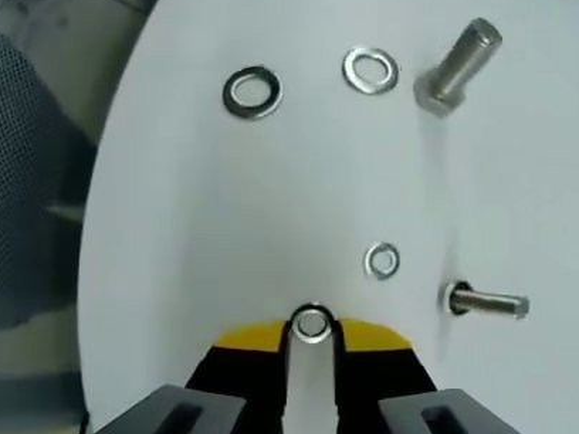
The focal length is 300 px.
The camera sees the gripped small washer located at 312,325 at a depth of 0.125 metres.
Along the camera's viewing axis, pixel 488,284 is 0.142 metres out.
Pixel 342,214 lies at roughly 0.150 metres from the camera.
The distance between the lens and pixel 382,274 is 0.145 metres.
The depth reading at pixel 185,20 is 0.171 metres.
